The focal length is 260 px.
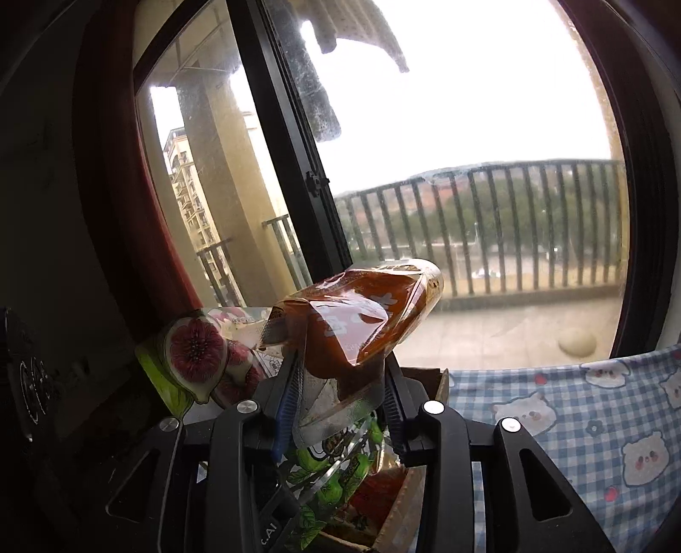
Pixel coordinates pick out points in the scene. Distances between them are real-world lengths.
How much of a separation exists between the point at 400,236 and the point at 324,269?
7.43 inches

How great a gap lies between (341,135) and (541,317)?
2.057 feet

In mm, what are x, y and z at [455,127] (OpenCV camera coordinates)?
(228, -321, 401)

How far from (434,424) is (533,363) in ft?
1.751

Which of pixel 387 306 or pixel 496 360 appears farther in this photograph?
pixel 496 360

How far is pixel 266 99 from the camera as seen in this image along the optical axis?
1.491 ft

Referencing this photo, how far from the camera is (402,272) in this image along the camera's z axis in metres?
0.132

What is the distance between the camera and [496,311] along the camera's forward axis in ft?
1.783

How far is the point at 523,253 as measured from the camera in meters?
0.455

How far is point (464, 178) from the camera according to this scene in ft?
1.465

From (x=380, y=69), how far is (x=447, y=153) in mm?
233

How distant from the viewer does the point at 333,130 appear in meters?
0.510

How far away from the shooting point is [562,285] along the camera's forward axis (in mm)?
431

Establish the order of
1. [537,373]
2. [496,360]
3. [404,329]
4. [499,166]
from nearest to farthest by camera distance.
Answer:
[404,329] < [537,373] < [499,166] < [496,360]

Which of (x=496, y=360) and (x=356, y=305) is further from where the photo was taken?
(x=496, y=360)

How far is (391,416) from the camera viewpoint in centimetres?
8.1

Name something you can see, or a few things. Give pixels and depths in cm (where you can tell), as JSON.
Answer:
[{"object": "box", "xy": [408, 506]}, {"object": "orange-brown snack bag", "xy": [366, 314], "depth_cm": 11.0}, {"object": "fig packet", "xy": [196, 349]}]

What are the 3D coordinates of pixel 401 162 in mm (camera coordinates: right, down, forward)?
(130, -270, 489)
